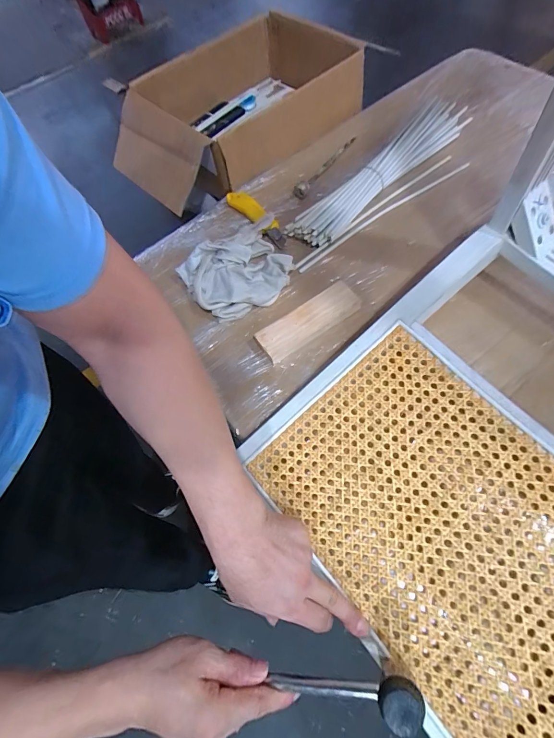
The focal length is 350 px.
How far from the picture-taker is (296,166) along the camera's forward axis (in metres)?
0.715

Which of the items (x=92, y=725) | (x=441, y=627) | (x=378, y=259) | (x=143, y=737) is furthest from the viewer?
(x=143, y=737)

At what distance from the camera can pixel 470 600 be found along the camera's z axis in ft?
1.180

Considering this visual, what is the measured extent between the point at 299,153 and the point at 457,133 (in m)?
0.311

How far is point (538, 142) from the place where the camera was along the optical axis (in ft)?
1.251

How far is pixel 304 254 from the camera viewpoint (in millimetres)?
626

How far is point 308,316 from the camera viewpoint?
53.7 centimetres

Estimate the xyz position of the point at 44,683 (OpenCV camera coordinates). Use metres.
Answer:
(-0.203, 0.275, 0.307)

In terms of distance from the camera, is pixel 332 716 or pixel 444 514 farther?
pixel 332 716

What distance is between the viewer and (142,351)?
296 mm

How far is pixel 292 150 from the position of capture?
2.353 feet

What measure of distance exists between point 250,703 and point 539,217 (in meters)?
0.618

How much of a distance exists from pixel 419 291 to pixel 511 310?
7.03 inches

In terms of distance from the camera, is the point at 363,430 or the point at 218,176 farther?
the point at 218,176

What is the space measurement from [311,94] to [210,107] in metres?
0.393

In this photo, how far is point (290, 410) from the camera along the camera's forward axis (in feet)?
1.528

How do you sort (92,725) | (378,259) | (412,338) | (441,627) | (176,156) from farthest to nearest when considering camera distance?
1. (176,156)
2. (378,259)
3. (412,338)
4. (441,627)
5. (92,725)

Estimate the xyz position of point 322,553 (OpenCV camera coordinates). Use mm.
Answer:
(54, 216, 411)

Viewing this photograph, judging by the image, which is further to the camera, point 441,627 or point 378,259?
point 378,259

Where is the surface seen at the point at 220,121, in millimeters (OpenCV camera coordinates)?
(-139, -611, 869)

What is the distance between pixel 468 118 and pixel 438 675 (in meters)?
0.913

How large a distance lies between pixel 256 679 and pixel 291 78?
1232mm

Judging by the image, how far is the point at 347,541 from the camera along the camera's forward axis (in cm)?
40.8
